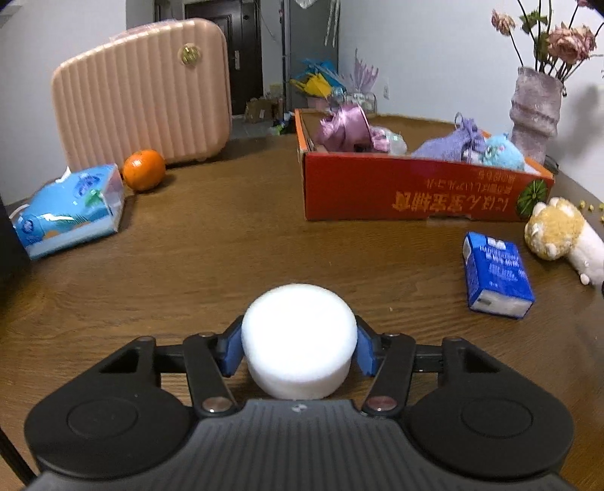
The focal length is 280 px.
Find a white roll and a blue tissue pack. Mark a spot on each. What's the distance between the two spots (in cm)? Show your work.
White roll: at (298, 331), depth: about 12.0 cm
Blue tissue pack: at (495, 275), depth: about 17.6 cm
Offset across the image: about 14.9 cm
Depth offset = 17.6 - 12.0 = 5.6 cm
Distance = sqrt(offset across the image^2 + depth offset^2) = sqrt(14.9^2 + 5.6^2) = 15.9 cm
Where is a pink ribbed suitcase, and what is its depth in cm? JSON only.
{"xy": [154, 87], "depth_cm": 32.1}
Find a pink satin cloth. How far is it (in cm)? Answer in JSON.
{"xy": [344, 130], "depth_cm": 27.9}
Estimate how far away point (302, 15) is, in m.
2.072
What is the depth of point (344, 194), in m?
0.259
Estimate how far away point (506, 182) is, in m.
0.248
